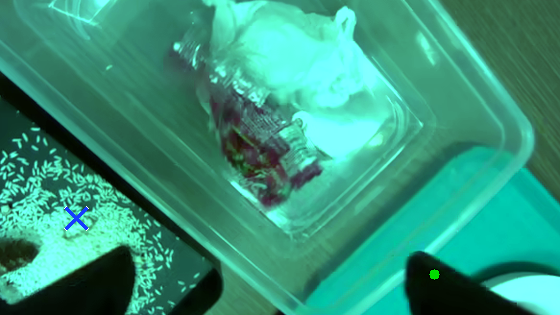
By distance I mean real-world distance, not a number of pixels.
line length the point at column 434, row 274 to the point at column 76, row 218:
11.5 inches
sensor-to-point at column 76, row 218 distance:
10.7 inches
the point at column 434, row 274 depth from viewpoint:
3.2 inches
